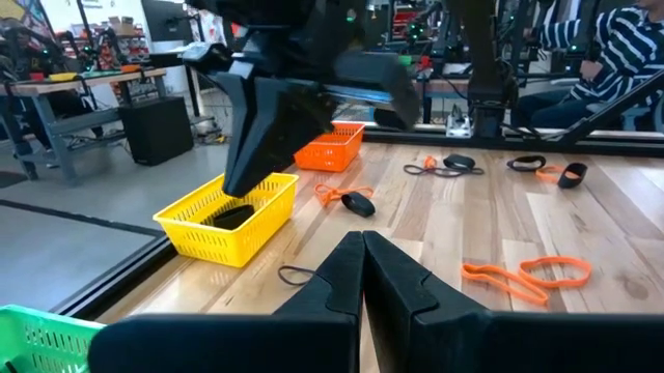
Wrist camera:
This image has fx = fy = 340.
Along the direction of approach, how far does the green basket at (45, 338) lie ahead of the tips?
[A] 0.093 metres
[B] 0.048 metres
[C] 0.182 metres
[A]

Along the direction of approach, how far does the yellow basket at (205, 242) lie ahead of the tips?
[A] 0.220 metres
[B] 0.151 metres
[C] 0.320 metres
[A]

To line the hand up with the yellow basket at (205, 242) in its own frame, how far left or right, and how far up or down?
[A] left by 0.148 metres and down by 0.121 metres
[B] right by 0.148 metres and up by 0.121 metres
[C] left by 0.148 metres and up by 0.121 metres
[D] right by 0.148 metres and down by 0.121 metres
[A]

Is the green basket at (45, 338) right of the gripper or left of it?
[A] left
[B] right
[A]

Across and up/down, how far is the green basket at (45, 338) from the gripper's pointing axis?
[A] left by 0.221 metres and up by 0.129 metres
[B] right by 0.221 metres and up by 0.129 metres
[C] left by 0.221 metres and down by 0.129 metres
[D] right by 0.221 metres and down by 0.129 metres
[C]

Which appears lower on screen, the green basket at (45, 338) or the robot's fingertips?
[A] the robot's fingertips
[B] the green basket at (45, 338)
[B]

